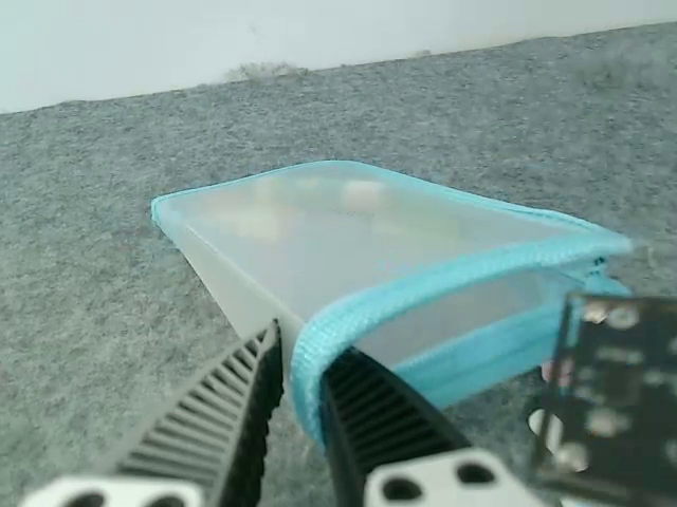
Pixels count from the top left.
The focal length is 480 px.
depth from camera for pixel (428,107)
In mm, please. 382 mm
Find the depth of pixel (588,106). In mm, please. 375 mm
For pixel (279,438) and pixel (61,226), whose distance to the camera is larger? Pixel (61,226)
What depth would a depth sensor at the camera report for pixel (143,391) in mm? 215 mm
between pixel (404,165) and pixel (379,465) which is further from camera Pixel (404,165)
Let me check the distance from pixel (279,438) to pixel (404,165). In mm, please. 204 mm
